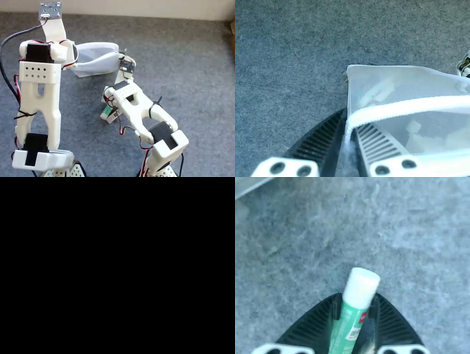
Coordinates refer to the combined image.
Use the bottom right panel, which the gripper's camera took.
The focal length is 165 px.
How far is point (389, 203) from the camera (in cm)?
10.4
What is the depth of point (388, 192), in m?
0.103
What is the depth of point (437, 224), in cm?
10.3
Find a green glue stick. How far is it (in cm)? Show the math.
Location: (356, 302)
Opposite edges: (341, 309), (364, 317)
Apparent span = √((364 - 341)² + (317 - 309)²) = 24 px
True span ≈ 1.7 cm
Depth = focal length · true span / apparent span = 165 · 1.7 / 24 = 11.7 cm
